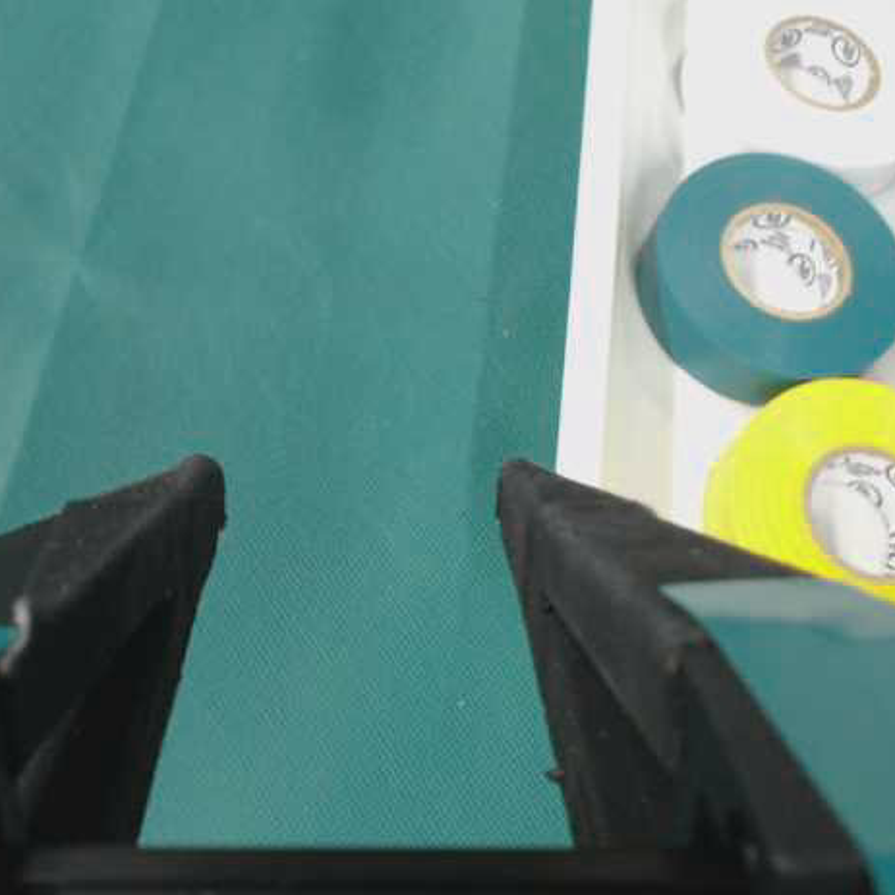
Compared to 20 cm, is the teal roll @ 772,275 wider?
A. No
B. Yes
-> A
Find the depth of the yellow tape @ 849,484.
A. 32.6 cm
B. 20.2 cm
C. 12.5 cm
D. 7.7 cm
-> A
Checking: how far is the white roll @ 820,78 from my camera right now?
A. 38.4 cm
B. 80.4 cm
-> A
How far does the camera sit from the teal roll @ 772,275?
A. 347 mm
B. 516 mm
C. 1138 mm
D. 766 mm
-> A
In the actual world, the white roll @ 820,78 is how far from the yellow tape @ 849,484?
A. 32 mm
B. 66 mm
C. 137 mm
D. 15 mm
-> C
